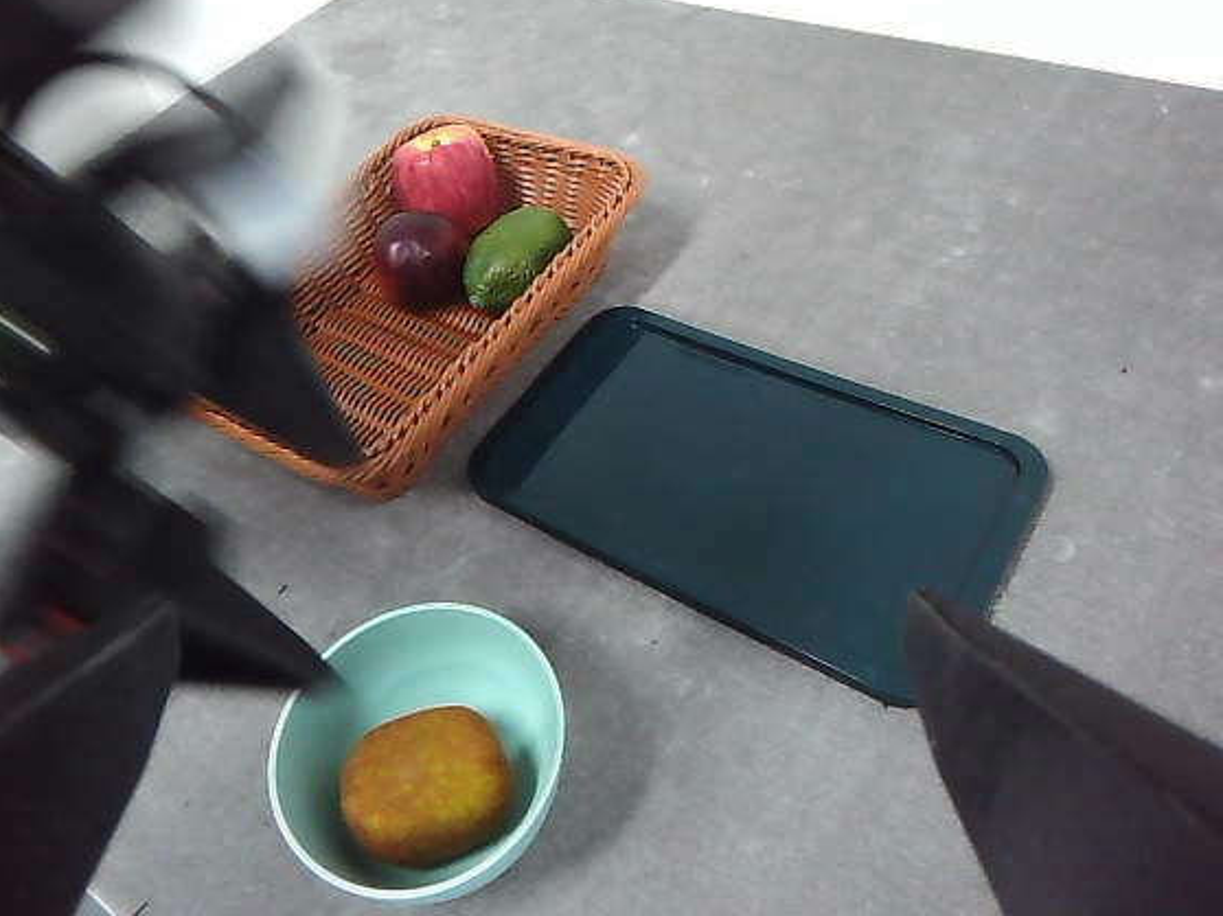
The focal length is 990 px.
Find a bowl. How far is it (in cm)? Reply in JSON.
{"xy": [430, 654], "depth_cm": 44.9}
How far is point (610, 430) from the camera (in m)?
0.553
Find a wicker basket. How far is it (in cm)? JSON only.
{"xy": [406, 373], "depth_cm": 60.4}
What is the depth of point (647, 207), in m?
0.693
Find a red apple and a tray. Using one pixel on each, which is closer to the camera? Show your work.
Red apple: pixel (441, 169), depth ≈ 63.8 cm
Tray: pixel (776, 494), depth ≈ 50.6 cm
Compare the depths: 50.6 < 63.8
Closer to the camera: tray
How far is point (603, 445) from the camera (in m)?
0.546
